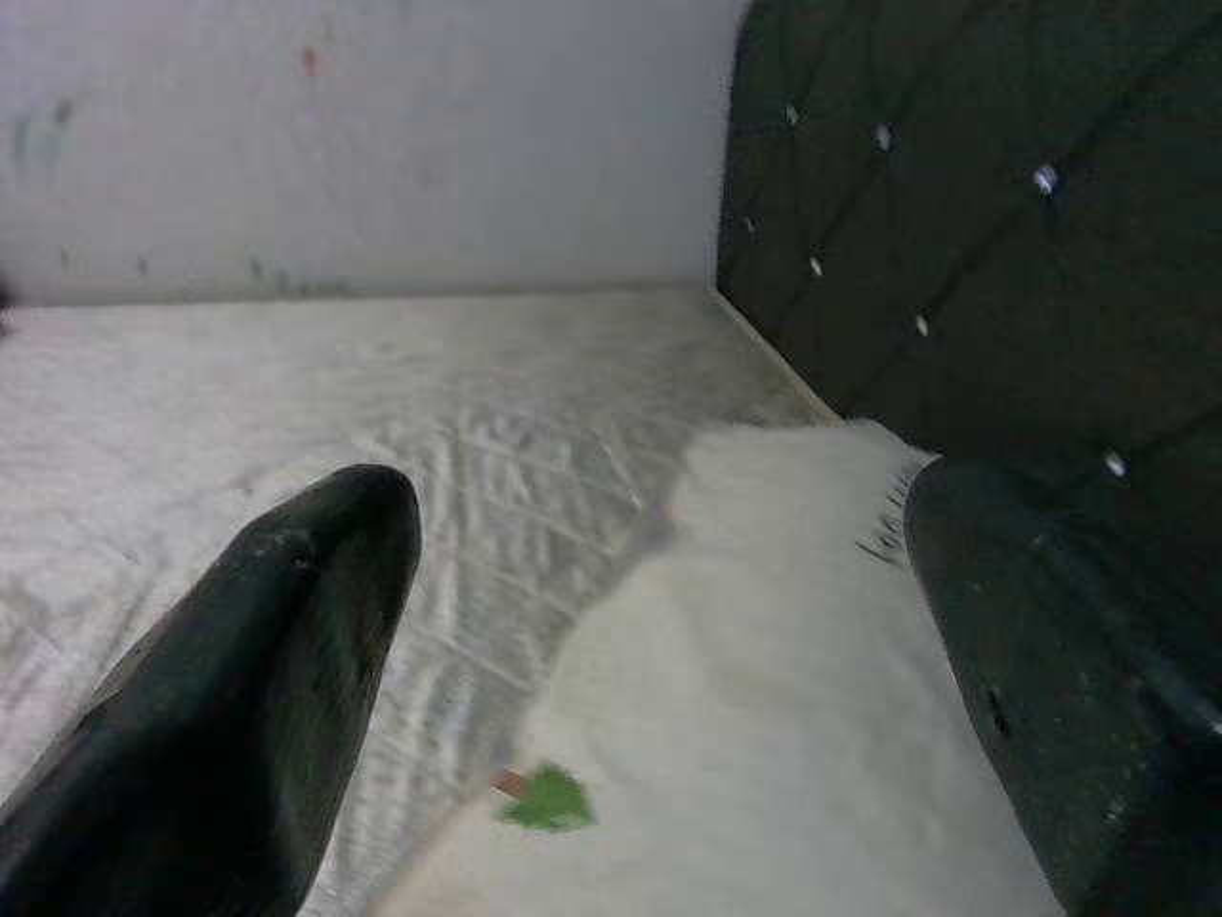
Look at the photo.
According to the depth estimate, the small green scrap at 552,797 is 37.4 cm from the camera.
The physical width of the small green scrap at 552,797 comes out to 4.0 cm.
